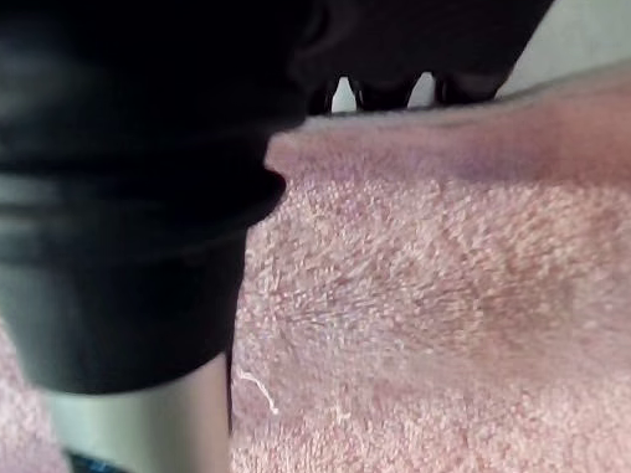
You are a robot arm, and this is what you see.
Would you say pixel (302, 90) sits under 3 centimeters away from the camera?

No.

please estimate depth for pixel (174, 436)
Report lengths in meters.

0.060 meters.

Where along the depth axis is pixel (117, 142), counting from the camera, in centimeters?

4.5 centimeters.

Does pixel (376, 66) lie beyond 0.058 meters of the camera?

Yes.

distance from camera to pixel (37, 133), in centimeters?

4.5 centimeters.

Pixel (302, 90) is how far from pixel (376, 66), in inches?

0.8 inches.

